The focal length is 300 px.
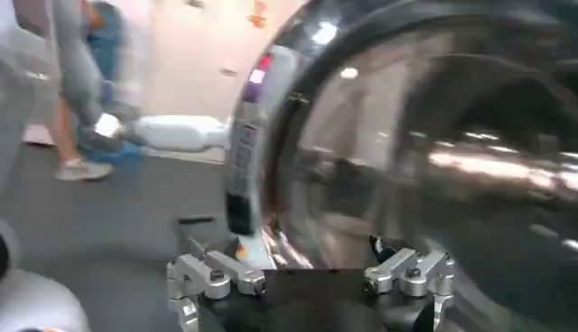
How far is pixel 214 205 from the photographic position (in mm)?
1834
